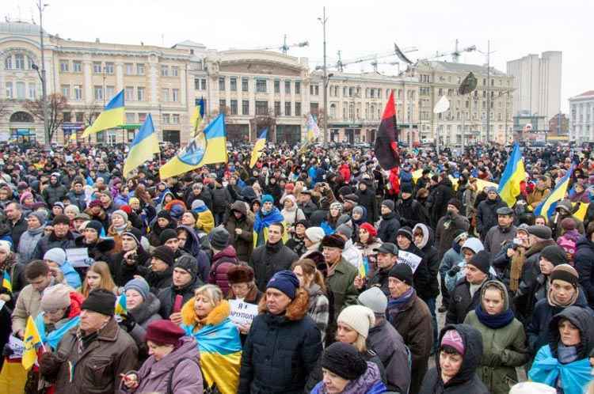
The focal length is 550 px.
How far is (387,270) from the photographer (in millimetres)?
5031

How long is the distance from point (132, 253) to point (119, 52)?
58.9 metres

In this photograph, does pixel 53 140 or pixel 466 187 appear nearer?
pixel 466 187

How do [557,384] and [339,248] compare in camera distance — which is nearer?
[557,384]

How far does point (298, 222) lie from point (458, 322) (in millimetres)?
2817

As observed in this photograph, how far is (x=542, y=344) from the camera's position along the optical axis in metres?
3.81

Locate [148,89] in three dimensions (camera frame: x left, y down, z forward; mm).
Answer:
(16753, -12196, 61594)

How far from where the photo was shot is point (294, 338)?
349 cm

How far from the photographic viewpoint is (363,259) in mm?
5969

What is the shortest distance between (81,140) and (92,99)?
9.66 meters

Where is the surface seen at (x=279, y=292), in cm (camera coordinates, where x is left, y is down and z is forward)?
(12, 62, 354)

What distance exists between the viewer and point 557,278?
3.89 meters

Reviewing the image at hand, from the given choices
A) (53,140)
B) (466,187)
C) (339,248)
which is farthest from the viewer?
(53,140)

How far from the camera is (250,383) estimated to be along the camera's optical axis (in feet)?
11.9

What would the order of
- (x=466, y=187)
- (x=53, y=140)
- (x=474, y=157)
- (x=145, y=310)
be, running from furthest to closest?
(x=53, y=140), (x=474, y=157), (x=466, y=187), (x=145, y=310)

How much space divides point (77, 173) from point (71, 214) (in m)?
8.83

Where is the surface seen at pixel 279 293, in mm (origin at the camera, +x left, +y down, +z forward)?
(110, 624, 3539)

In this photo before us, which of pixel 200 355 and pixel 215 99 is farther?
pixel 215 99

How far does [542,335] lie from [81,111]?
6033 cm

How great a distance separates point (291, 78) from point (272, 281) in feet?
229

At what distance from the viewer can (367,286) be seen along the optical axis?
525cm

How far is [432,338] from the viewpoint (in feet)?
13.7

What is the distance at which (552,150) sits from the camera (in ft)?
100
